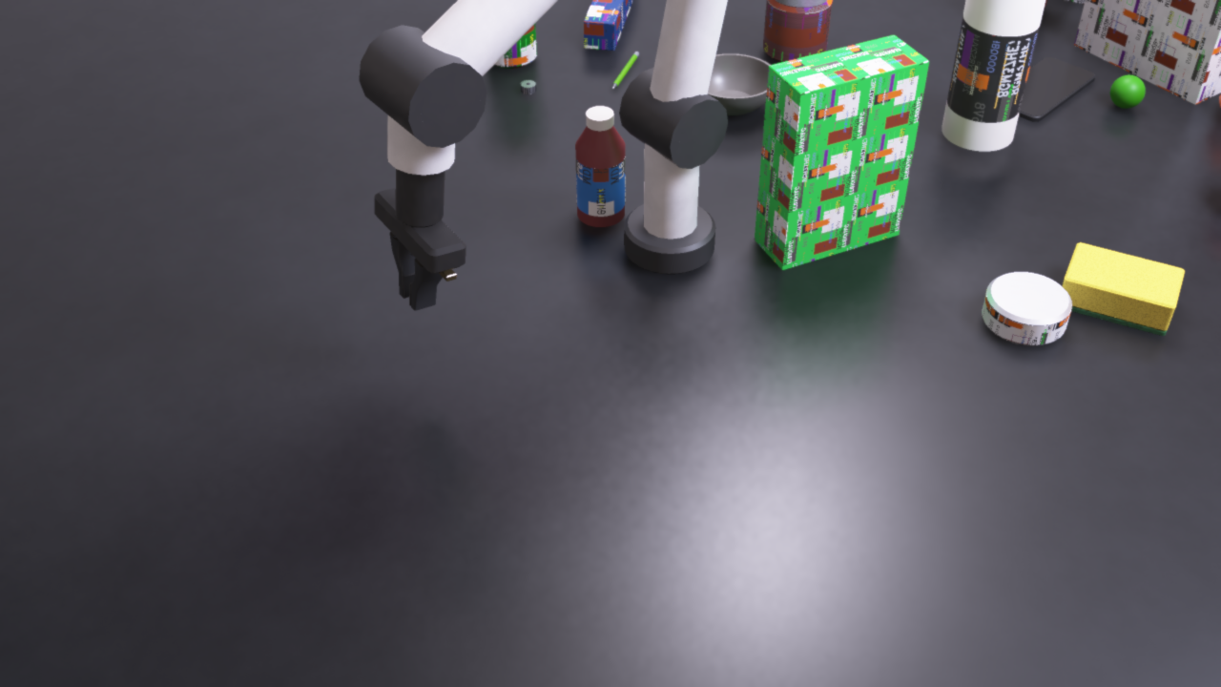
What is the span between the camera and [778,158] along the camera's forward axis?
133.8 centimetres

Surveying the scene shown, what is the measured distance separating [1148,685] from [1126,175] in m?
0.739

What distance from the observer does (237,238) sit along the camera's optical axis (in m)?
1.453

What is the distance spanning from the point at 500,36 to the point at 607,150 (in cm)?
33.4

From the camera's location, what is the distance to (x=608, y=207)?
1449mm

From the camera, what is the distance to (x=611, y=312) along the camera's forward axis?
1350mm

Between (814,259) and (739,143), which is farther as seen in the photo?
(739,143)

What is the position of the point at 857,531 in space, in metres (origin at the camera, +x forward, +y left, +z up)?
(1.122, -0.215, -0.165)

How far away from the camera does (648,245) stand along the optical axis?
1.381m

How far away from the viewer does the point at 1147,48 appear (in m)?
1.687

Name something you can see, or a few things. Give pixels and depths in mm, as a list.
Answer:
- can (1026, 308): 1297 mm
- pen (625, 70): 1723 mm

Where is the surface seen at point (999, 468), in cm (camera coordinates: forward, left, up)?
(117.8, -35.6, -11.5)

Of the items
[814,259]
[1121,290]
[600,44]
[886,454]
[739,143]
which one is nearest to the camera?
[886,454]

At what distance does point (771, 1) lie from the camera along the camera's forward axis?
1.711 m

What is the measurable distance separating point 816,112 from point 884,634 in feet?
1.725

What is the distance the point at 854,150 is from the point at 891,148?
0.162ft

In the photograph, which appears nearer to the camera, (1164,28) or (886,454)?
(886,454)

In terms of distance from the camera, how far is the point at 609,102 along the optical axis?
1.673 m
